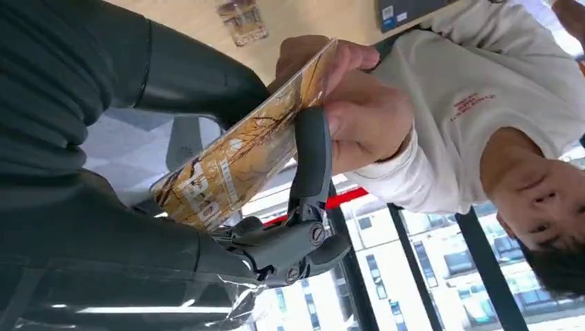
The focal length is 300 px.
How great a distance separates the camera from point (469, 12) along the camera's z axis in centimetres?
53.5

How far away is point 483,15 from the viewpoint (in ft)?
1.744
